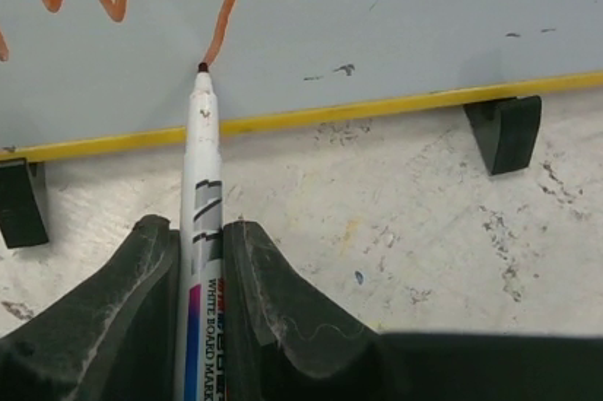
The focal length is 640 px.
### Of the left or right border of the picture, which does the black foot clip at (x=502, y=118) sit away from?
left

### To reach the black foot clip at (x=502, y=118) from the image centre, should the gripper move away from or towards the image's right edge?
towards

